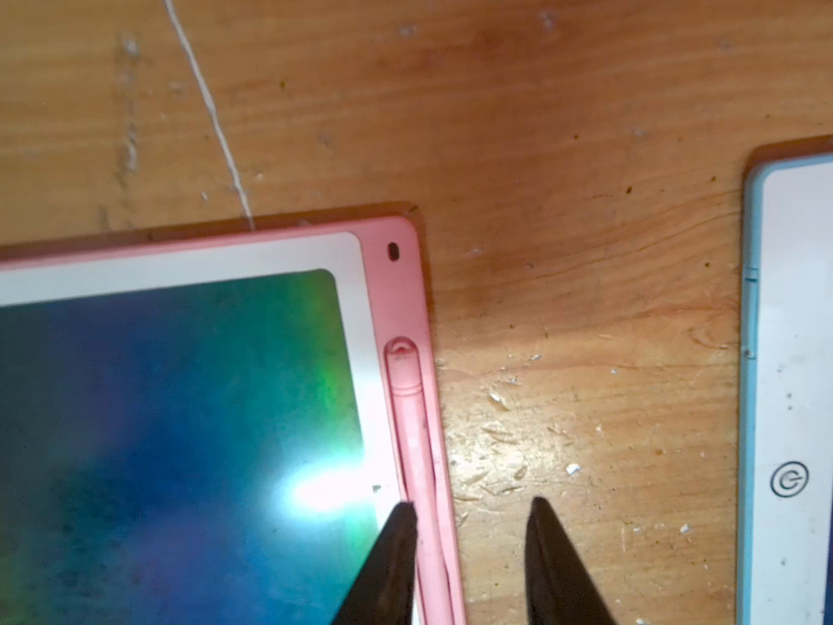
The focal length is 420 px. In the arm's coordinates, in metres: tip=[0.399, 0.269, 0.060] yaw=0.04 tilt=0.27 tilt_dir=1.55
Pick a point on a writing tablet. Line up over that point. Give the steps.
Writing tablet: pixel (400, 282)
Going straight down, the gripper lands at: (475, 426)
Offset right in the picture ≈ -0.022 m
Offset up in the picture ≈ 0.045 m
Picture right, in the arm's axes = (cos(yaw), sin(yaw)) = (cos(0.04), sin(0.04)) = (0.999, 0.040)
Picture up, in the arm's axes = (-sin(yaw), cos(yaw)) = (-0.040, 0.999)
Move = offset right · picture right + offset up · picture up = -0.022 · (0.999, 0.040) + 0.045 · (-0.040, 0.999) = (-0.024, 0.044) m
Goal = tip + move = (0.399, 0.269) + (-0.024, 0.044) = (0.375, 0.313) m
Length of the move = √((-0.024)² + 0.044²) = 0.050 m
Lined up before the move (within 0.02 m)? 0.050 ≥ 0.02, so no
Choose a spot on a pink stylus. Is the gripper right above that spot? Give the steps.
Pink stylus: pixel (419, 431)
Going straight down, the gripper lands at: (475, 426)
Offset right in the picture ≈ -0.018 m
Offset up in the picture ≈ 0.000 m
Picture right, in the arm's axes = (cos(yaw), sin(yaw)) = (cos(0.04), sin(0.04)) = (0.999, 0.040)
Picture up, in the arm's axes = (-sin(yaw), cos(yaw)) = (-0.040, 0.999)
Move = offset right · picture right + offset up · picture up = -0.018 · (0.999, 0.040) + 0.000 · (-0.040, 0.999) = (-0.018, -0.001) m
Goal = tip + move = (0.399, 0.269) + (-0.018, -0.001) = (0.381, 0.268) m
Length of the move = √((-0.018)² + (-0.001)²) = 0.018 m
Lined up (within 0.02 m)? 0.018 < 0.02, so yes
